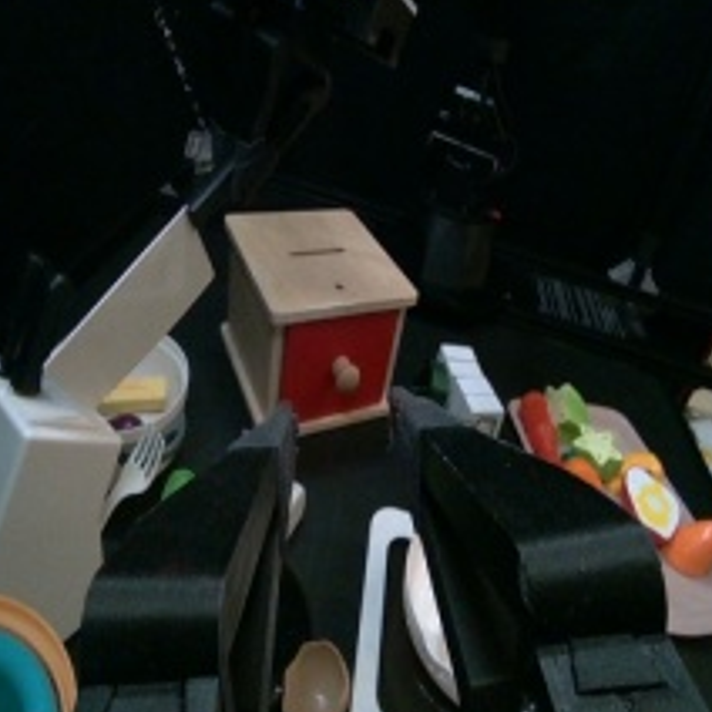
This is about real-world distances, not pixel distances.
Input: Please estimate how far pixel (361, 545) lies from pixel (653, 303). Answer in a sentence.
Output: It's about 62.4 centimetres.
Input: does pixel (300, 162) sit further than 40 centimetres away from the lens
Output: yes
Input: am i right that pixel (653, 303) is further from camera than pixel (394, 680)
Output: yes
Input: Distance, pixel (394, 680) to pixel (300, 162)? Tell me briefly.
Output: Estimated: 72.6 centimetres.
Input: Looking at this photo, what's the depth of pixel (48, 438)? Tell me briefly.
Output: Close to 26.8 centimetres.
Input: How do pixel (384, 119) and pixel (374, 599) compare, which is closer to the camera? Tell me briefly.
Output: pixel (374, 599)
